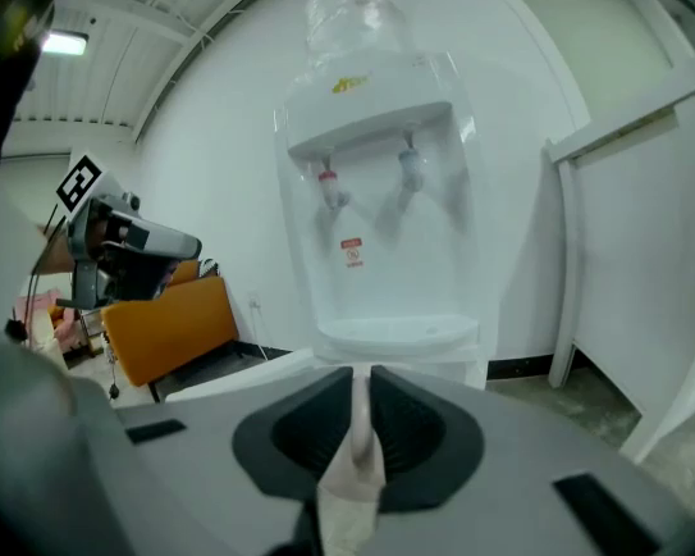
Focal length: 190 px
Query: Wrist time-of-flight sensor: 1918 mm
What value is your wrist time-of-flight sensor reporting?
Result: 1918 mm
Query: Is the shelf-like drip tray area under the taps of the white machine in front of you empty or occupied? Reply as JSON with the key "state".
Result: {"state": "empty"}
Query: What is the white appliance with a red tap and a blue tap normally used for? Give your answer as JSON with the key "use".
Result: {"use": "dispensing hot and cold drinking water"}
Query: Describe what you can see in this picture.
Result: A gripper with dark pads points towards a white water dispenser against a white wall, with another gripper-like device bearing a black-and-white marker and an orange piece of furniture to the left.
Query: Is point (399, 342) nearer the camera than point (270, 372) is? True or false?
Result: True.
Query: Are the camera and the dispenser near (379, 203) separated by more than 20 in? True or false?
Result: False.
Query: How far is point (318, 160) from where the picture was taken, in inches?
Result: I'd say 11.0 in.
